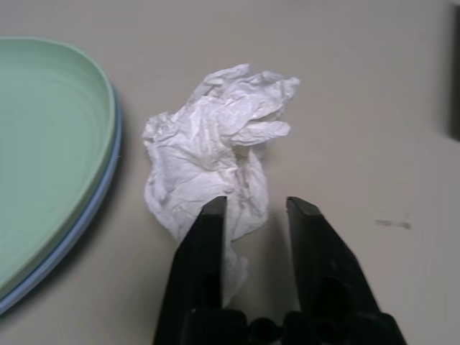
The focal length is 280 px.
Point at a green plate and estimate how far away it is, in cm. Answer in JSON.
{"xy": [58, 102], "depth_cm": 17.8}
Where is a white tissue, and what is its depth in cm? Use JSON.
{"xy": [206, 147], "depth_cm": 11.7}
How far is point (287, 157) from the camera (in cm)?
16.2
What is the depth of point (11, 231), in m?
0.14
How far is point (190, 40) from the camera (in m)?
0.22
